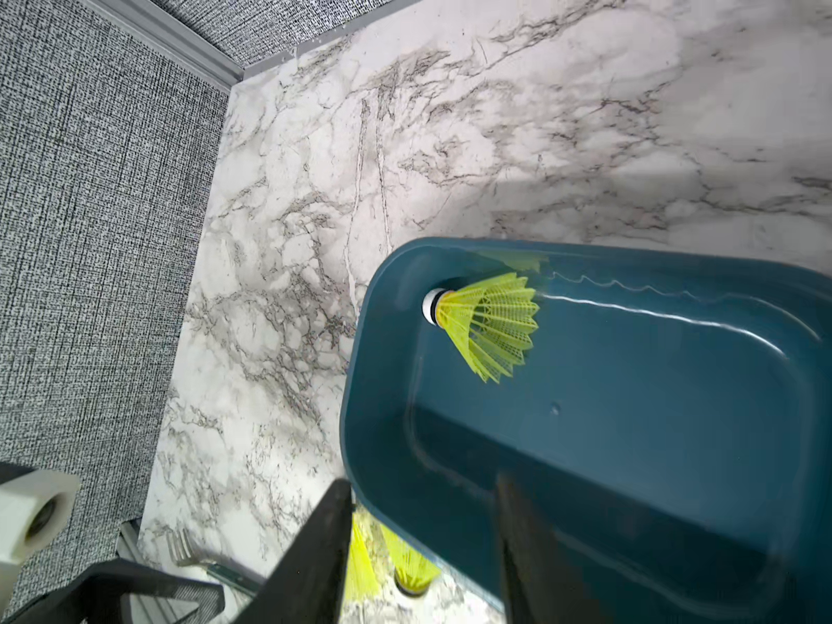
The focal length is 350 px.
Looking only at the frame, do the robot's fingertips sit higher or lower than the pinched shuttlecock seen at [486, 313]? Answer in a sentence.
The robot's fingertips are lower in the frame.
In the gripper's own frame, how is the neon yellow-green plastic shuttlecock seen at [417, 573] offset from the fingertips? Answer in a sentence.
It's 0.3 centimetres left, 15.5 centimetres down and 6.5 centimetres forward in the gripper's frame.
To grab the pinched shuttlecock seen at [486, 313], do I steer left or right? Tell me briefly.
Right, I think.
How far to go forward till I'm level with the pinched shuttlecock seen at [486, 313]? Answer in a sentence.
That'd be 13.6 centimetres.
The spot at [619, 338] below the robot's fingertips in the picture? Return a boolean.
False.
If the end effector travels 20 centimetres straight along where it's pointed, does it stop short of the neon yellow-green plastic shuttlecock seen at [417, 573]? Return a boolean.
false
